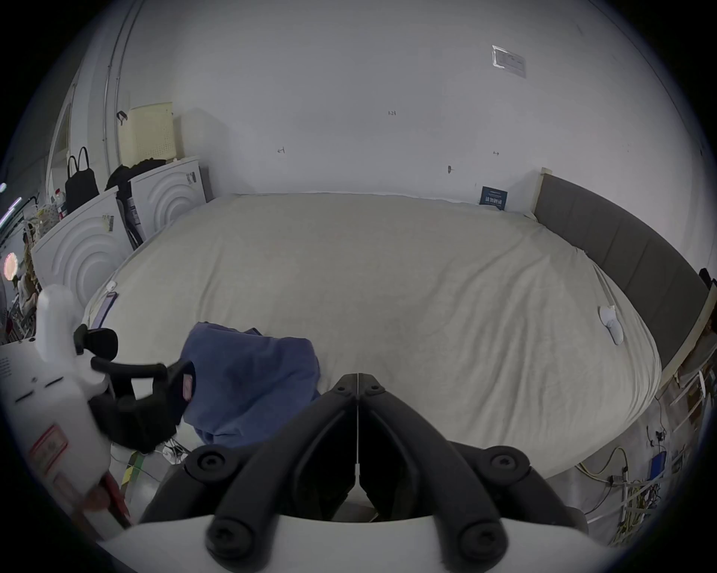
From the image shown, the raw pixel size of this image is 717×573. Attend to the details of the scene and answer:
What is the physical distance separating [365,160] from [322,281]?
0.93 m

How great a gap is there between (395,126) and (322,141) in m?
0.41

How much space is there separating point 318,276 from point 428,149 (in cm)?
100.3

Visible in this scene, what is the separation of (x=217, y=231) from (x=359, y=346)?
70.0 cm

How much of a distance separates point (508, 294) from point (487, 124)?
1.06 meters

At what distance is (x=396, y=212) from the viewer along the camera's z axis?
0.79 metres

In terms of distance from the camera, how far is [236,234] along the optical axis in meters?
0.63

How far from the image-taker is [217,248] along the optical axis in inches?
21.80

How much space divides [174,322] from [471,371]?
0.56 meters

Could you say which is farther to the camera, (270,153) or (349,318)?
(270,153)

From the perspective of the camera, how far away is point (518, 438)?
18.2 centimetres

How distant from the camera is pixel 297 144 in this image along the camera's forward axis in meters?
1.02

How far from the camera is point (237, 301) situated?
383 mm

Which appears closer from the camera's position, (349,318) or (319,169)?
(349,318)

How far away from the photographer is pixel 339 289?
416 mm

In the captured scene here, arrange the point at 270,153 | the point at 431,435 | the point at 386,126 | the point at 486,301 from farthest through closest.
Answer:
1. the point at 270,153
2. the point at 386,126
3. the point at 486,301
4. the point at 431,435

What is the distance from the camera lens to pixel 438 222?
71.6 centimetres

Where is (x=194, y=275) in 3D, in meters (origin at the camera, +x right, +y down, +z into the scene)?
(-0.429, -0.028, 0.447)

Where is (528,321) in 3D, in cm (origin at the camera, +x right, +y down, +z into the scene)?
(34.9, 7.1, 34.2)

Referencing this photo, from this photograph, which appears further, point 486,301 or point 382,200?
point 382,200

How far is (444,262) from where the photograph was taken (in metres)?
0.50

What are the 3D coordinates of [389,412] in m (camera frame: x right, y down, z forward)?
(0.012, 0.049, 0.073)

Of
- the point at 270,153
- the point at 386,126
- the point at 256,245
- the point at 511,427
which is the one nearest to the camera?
the point at 511,427
